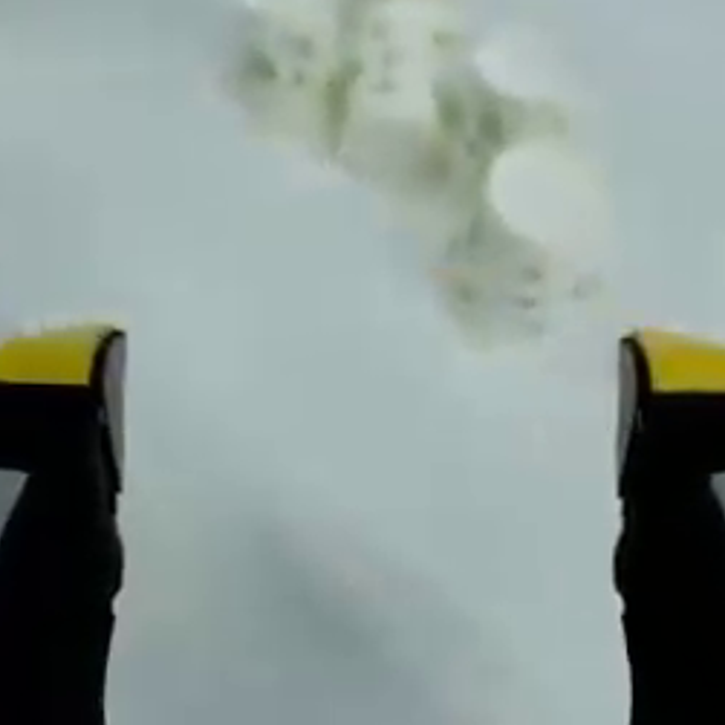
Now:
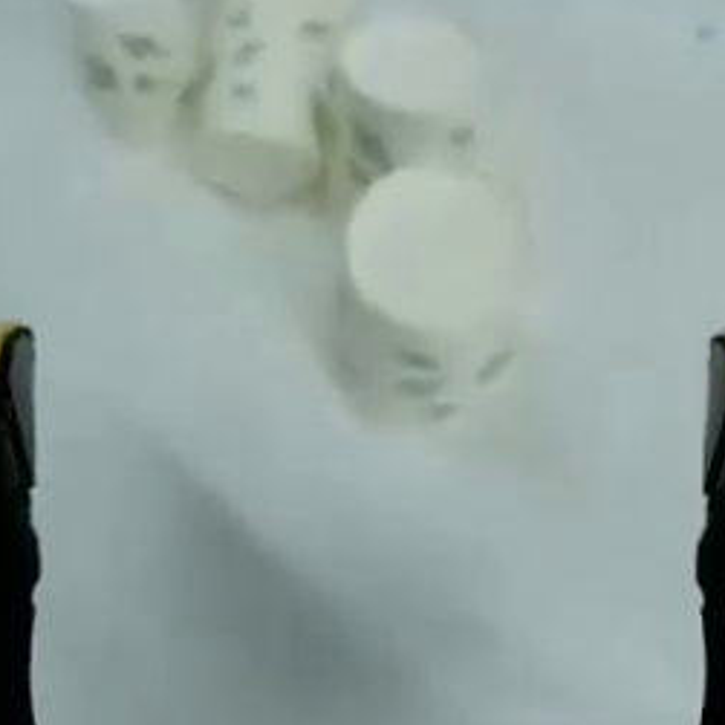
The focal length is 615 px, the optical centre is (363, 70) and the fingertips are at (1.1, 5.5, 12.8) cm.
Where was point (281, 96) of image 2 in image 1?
[419, 90]
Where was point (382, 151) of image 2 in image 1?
[499, 131]
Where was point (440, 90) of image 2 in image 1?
[543, 88]
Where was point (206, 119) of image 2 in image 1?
[352, 109]
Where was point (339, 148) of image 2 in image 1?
[462, 131]
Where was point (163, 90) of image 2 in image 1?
[311, 85]
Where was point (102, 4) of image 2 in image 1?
[270, 9]
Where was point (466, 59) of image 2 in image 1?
[555, 71]
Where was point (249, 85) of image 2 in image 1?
[394, 81]
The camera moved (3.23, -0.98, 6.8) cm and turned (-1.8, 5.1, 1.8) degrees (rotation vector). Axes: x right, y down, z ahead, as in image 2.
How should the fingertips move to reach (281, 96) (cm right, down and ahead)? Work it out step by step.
Match in image 1: (419, 90)
Lens distortion: small
Without the rotation = (419, 90) rotated by (1.8, -5.1, -1.8) degrees = (364, 70)
Disparity in x = 364 - 281 = 83 px
Pixels from centre = 364 - 363 = 1 px
Depth = (focal length × move right - pixels from centre × move ahead) / disparity = (615 × 3.23 - 1 × 6.8) / 83 = (1986.45 - 6.8) / 83 = 1979.65 / 83 = 23.9 cm
Right of the camera = (x - centre x) × depth / focal length = (281 - 363) × 23.9 / 615 = -3.2 cm
Down from the camera = (y - centre y) × depth / focal length = (96 - 70) × 23.9 / 615 = 1.0 cm
Offset = (right, down, depth) - fingertips = (-3.2, 1.0, 23.9) - (1.1, 5.5, 12.8) = (-4.3, -4.5, 11.1) cm
Is that point where the fingertips would close? no
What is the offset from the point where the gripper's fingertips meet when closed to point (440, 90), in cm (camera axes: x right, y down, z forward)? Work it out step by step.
Match in image 1: (543, 88)
Lens distortion: too large to triangulate
Depth by eye ≈ 20.0 cm
Right of the camera = (x - centre x) × depth / focal length = (440 - 363) × 20.0 / 615 = 2.5 cm
Down from the camera = (y - centre y) × depth / focal length = (90 - 70) × 20.0 / 615 = 0.7 cm
Offset = (right, down, depth) - fingertips = (2.5, 0.7, 20.0) - (1.1, 5.5, 12.8) = (1.4, -4.8, 7.2) cm
Is that point where the fingertips would close? no
